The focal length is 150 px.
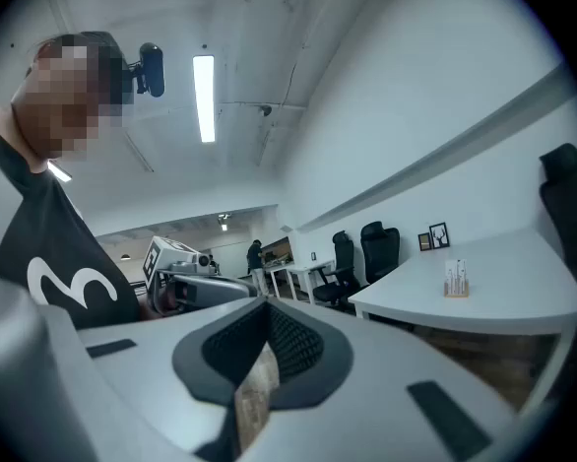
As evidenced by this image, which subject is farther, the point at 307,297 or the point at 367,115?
the point at 307,297

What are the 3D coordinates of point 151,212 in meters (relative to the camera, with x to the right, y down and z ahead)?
(-2.626, -0.344, 2.169)

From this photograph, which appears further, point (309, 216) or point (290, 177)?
point (290, 177)

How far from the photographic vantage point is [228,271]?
15.633ft

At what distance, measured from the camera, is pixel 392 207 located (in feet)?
4.41

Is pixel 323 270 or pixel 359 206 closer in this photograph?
pixel 359 206

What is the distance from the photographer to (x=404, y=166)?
101.7cm

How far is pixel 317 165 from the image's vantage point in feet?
6.69

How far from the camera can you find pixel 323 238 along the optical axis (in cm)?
254.4

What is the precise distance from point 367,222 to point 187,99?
271.4cm

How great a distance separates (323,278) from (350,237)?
27.13 inches

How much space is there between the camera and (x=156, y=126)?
143.8cm

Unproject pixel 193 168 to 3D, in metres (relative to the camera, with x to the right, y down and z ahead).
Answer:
(-1.984, -1.311, 2.620)

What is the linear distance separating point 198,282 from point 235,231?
5.34 m

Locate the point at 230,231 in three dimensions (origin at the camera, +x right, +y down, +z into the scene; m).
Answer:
(-2.066, 0.043, 5.098)

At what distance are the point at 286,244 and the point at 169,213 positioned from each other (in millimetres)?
2793

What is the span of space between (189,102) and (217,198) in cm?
174.8

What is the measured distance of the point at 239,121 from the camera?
1990 millimetres

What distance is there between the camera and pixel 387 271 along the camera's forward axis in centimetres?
103.2

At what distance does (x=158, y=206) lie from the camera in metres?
2.24

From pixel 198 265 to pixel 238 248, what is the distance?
199.80 inches

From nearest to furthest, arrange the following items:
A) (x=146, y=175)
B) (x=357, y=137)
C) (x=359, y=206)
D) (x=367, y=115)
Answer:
(x=367, y=115)
(x=357, y=137)
(x=359, y=206)
(x=146, y=175)

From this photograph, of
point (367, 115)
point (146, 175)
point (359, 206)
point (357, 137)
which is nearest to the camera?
point (367, 115)
